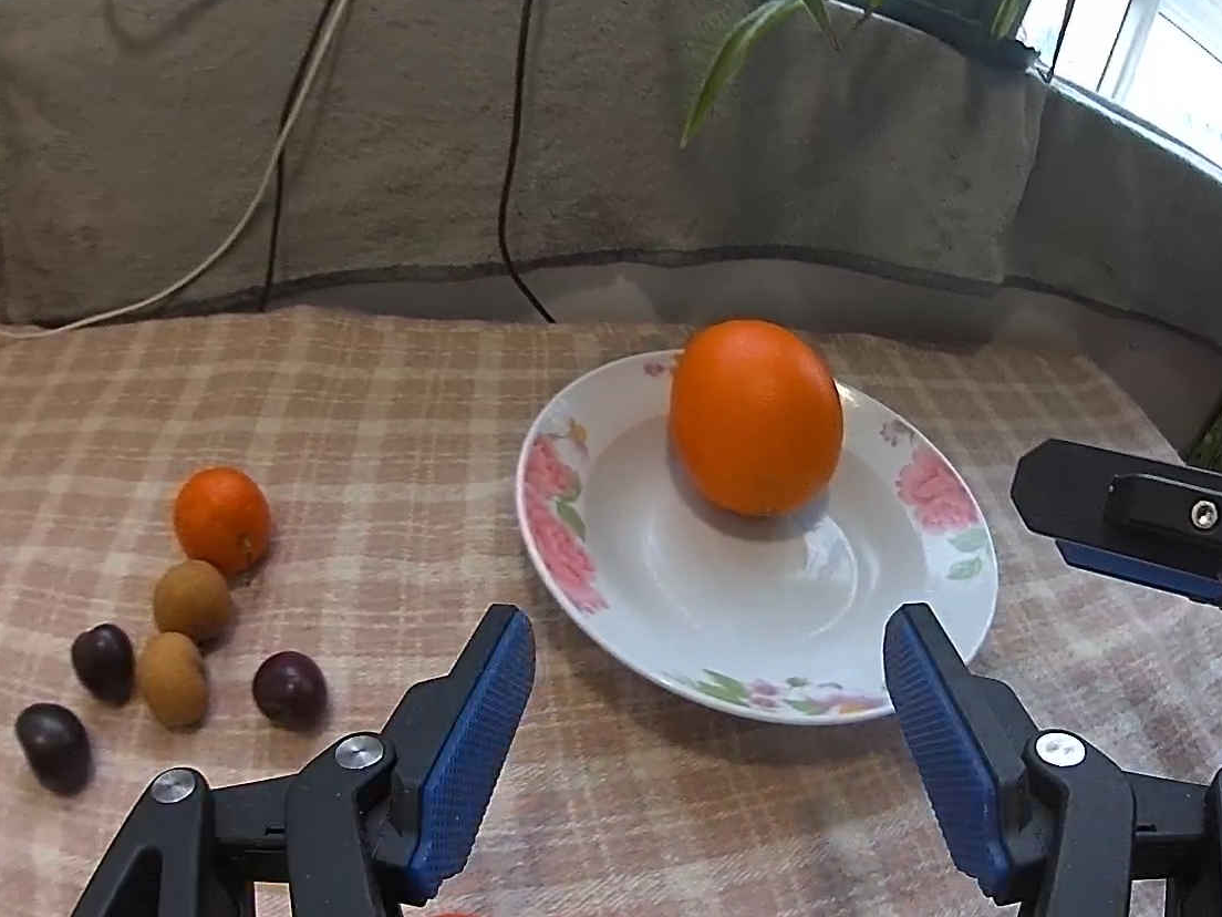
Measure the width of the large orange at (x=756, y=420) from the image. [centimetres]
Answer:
Approximately 6.4 centimetres.
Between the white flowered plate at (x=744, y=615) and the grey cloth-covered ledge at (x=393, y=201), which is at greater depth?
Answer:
I'd go with the grey cloth-covered ledge.
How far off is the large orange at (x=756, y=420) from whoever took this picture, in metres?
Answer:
About 0.236 metres.
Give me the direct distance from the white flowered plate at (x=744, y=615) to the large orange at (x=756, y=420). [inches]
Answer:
Looks like 2.7 inches.
